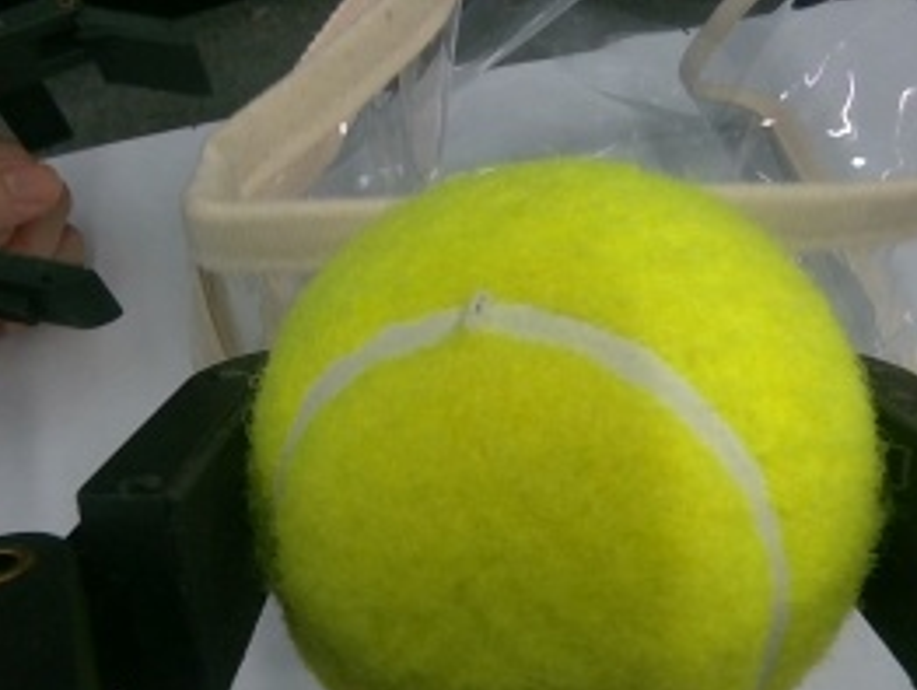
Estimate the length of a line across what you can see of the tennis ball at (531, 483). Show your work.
Real span ~ 6.2 cm
Edge pixels: (267, 530), (874, 424)
Apparent span = sqrt((874 - 267)**2 + (530 - 424)**2) = 616 px
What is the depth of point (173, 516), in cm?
7.0
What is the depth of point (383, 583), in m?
0.068
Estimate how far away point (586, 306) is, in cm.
6.6
